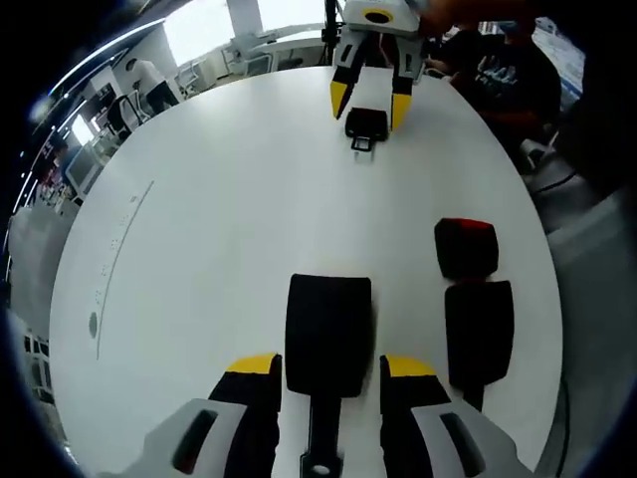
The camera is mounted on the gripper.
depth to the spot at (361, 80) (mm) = 309
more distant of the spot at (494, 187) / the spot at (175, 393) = spot at (494, 187)
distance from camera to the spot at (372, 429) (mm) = 106
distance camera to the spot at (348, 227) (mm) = 170
